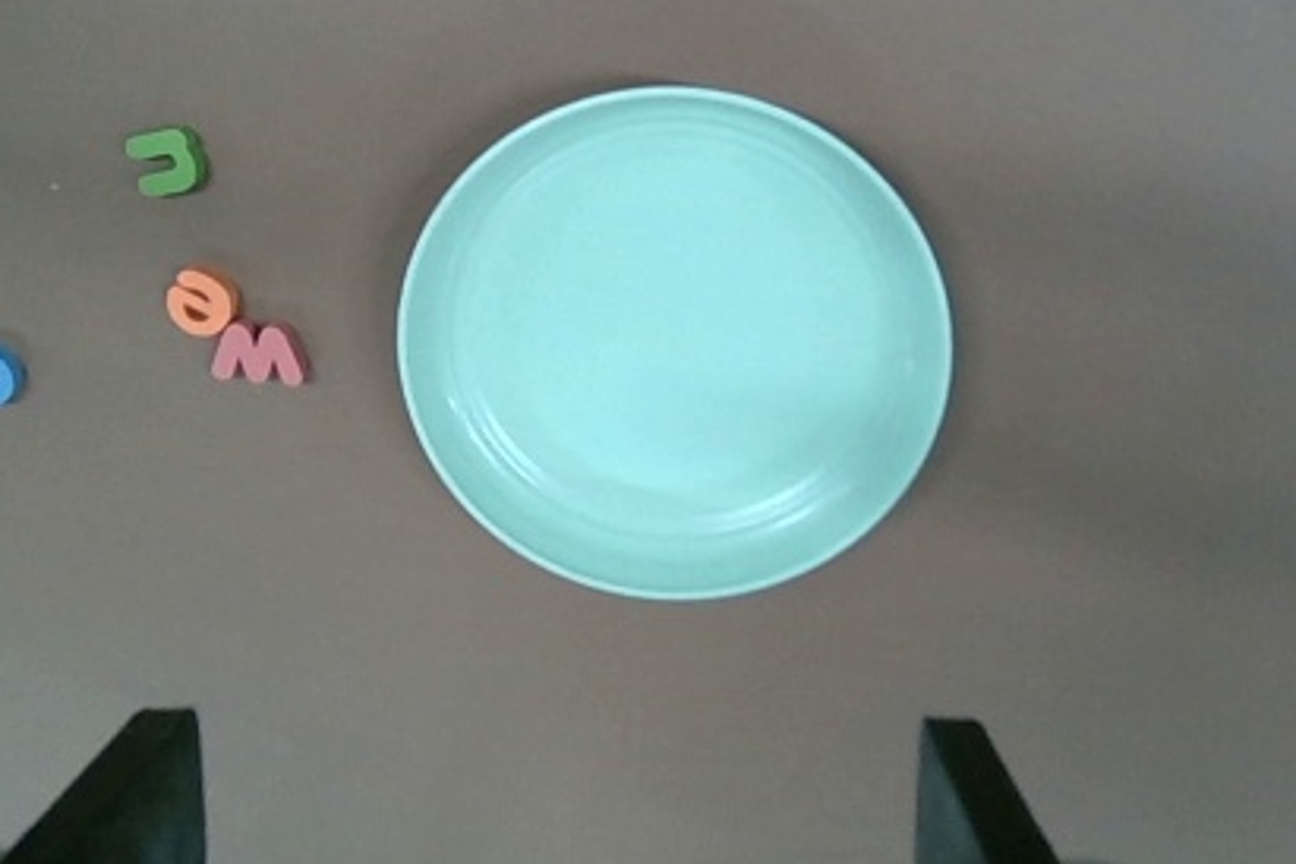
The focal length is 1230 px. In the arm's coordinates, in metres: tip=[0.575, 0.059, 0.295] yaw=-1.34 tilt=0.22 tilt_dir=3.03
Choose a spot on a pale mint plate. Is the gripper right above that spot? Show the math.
Pale mint plate: pixel (676, 313)
Where the gripper would land: (671, 210)
Error right in the picture ≈ 0.002 m
Error up in the picture ≈ -0.040 m
Picture right, in the arm's axes = (cos(yaw), sin(yaw)) = (cos(-1.34), sin(-1.34)) = (0.229, -0.973)
Picture up, in the arm's axes = (-sin(yaw), cos(yaw)) = (0.973, 0.229)
Move = error right × picture right + error up × picture up = 0.002 × (0.229, -0.973) + (-0.040) × (0.973, 0.229) = (-0.038, -0.011) m
New position = tip + move = (0.575, 0.059) + (-0.038, -0.011) = (0.537, 0.048) m
Distance to move = √((-0.038)² + (-0.011)²) = 0.040 m
Lined up (within 0.02 m)? 0.040 ≥ 0.02, so no
